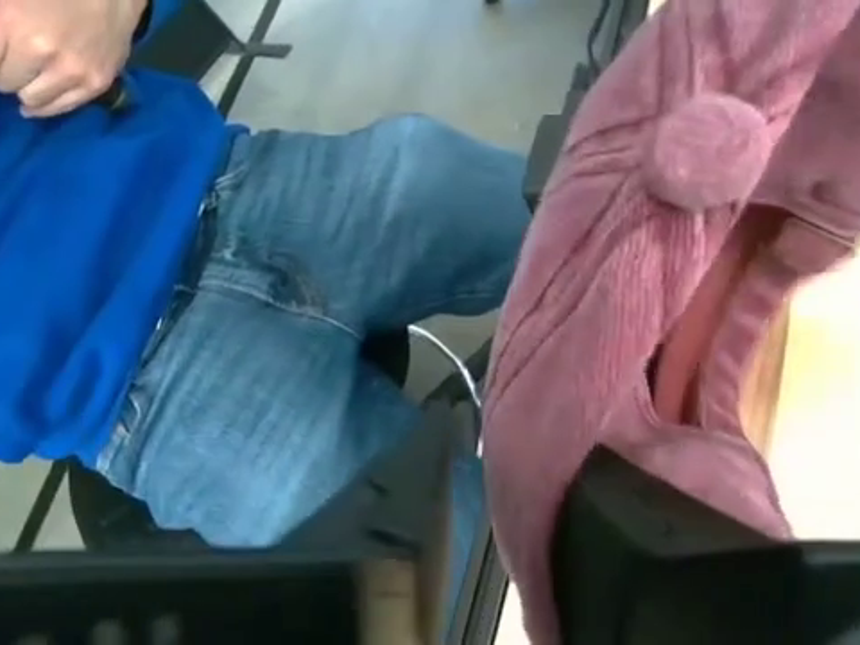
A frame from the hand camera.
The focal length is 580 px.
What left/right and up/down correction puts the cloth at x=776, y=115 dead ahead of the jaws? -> The horizontal and vertical correction to target the cloth at x=776, y=115 is 1.4 inches right and 2.2 inches up.
